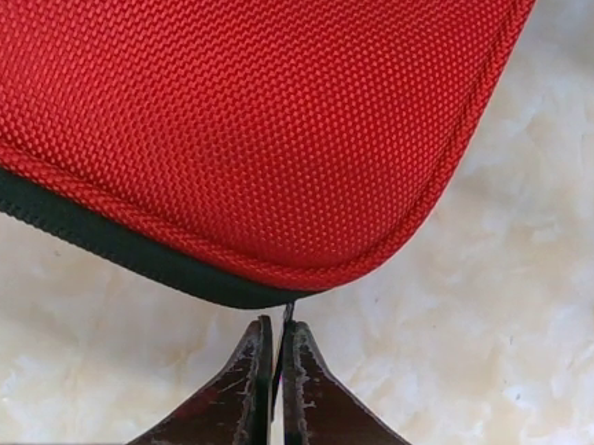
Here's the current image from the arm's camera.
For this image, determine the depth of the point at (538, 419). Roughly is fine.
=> roughly 281 millimeters
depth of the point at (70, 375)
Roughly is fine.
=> roughly 217 millimeters
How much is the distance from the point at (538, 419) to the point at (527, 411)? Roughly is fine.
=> roughly 8 millimeters
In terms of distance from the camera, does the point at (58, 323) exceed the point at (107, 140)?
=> yes
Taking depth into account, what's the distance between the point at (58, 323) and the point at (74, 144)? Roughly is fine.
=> roughly 124 millimeters
